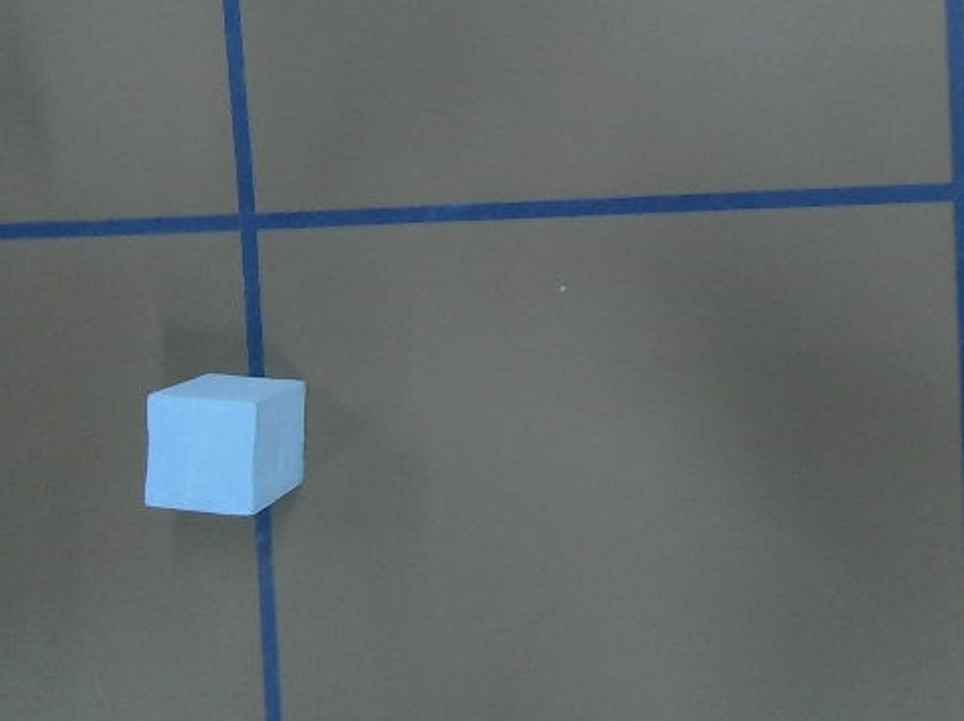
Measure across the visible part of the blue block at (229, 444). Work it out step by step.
Real span ~ 8.2 cm
Edge pixels: (150, 442), (303, 446)
Apparent span = sqrt((303 - 150)**2 + (446 - 442)**2) = 153 px
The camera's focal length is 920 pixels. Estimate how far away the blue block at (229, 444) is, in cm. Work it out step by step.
Distance from the camera = focal length * real span / apparent span = 920 * 8.2 / 153 = 49.3 cm
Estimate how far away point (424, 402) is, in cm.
51.9
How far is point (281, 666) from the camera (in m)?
0.534
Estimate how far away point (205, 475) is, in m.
0.466
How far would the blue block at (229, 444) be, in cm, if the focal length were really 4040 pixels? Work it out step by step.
Distance from the camera = focal length * real span / apparent span = 4040 * 8.2 / 153 = 216.5 cm
